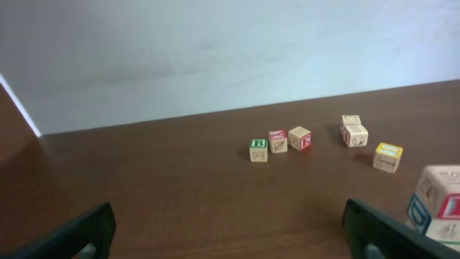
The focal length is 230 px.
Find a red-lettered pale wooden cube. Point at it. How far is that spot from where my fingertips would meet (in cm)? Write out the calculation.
Where the fingertips would meet: pixel (228, 212), depth ≈ 9.5 cm
Red-lettered pale wooden cube: pixel (277, 136), depth ≈ 42.8 cm
Forward = object depth - fingertip depth = 42.8 - 9.5 = 33.3 cm
Right of the fingertips ≈ 8.5 cm
Down from the fingertips ≈ -2.2 cm
Total distance = sqrt(forward^2 + right^2 + down^2) = sqrt(33.3^2 + 8.5^2 + (-2.2)^2) = 34.4 cm
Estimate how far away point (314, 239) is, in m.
0.277
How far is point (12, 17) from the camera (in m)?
0.504
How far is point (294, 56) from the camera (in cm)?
56.4
